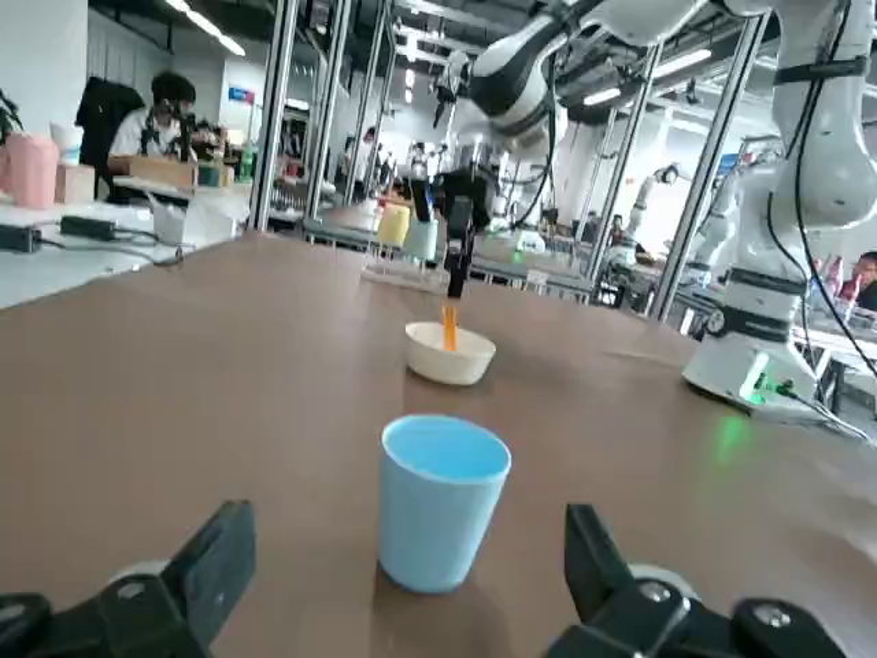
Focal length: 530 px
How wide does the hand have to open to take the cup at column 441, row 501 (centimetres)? About 6.8 centimetres.
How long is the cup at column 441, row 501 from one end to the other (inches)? around 4.1 inches
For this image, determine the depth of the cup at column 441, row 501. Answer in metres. About 0.285 metres from the camera.
